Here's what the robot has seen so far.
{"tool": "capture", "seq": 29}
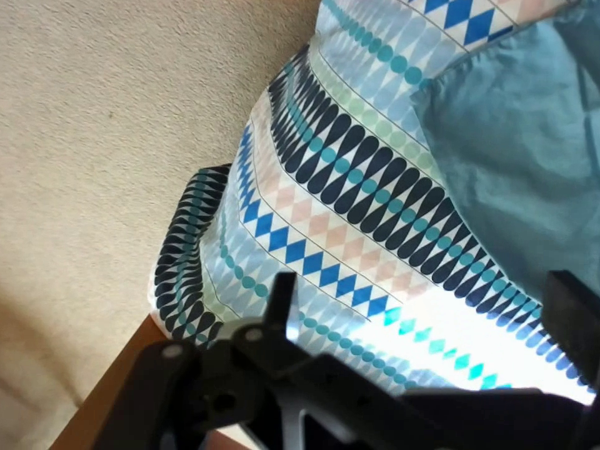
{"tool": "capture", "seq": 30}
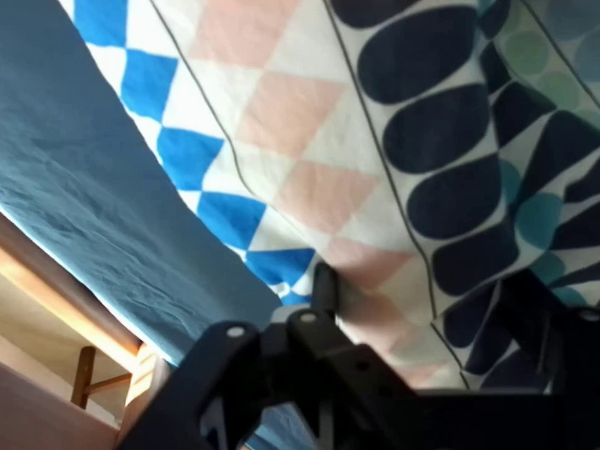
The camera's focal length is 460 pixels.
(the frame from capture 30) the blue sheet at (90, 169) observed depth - 0.29m
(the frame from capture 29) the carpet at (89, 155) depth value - 1.22m
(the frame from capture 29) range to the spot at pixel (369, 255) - 0.53m
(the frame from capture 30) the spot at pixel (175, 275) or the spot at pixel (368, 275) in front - The spot at pixel (368, 275)
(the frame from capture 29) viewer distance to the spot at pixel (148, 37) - 1.07m
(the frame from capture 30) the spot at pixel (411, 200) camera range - 0.12m
